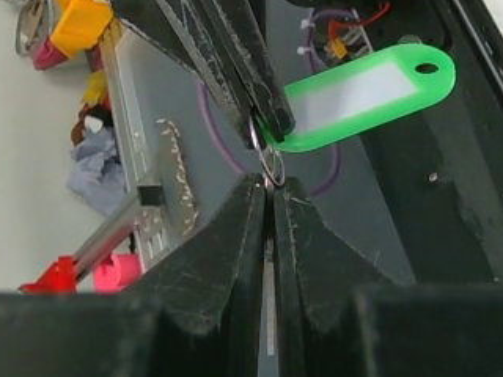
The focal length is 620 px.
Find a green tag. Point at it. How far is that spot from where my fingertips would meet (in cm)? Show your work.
Where the fingertips would meet: pixel (269, 186), depth ≈ 14.9 cm
Green tag: pixel (395, 82), depth ≈ 14.6 cm
Ahead = object depth - fingertip depth = 14.6 - 14.9 = -0.3 cm
Right of the fingertips ≈ 3.0 cm
Down from the fingertips ≈ -2.5 cm
Distance = √(ahead² + right² + down²) = √((-0.3)² + 3.0² + (-2.5)²) = 3.9 cm
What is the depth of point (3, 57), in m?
2.761
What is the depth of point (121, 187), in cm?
246.0
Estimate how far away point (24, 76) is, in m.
2.756
